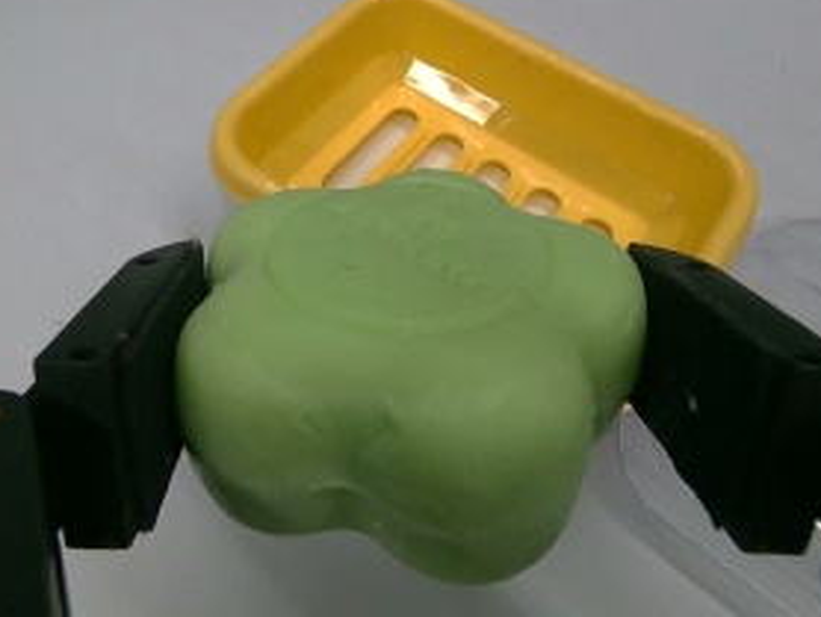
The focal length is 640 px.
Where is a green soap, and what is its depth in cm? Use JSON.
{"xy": [411, 340], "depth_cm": 7.0}
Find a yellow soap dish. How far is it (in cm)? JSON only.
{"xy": [411, 90], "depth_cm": 21.0}
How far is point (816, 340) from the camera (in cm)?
7.1
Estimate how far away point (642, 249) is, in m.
0.093
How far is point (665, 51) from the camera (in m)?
0.235
